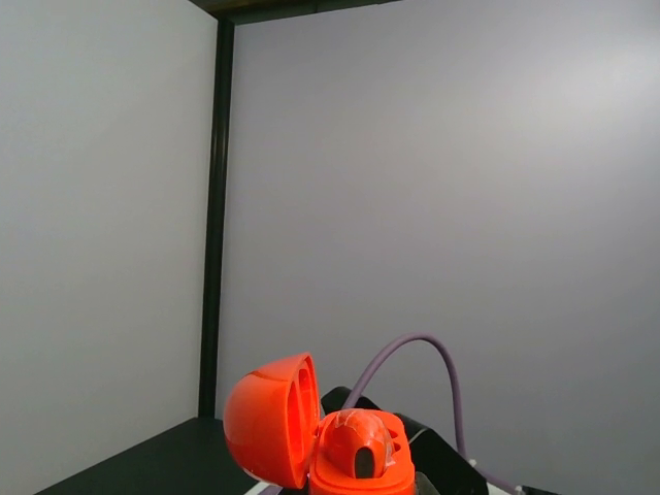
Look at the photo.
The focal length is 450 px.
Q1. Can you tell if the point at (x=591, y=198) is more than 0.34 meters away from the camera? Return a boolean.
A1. True

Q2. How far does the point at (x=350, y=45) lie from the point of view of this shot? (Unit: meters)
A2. Approximately 0.942 meters.

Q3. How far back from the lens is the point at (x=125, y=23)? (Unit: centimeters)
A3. Approximately 85.0 centimeters.

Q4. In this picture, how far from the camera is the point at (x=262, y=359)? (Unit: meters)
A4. Approximately 1.053 meters.

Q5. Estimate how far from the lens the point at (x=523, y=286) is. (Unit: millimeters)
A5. Approximately 794 millimeters.

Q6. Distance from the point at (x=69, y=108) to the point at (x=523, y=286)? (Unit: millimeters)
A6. Approximately 840 millimeters.

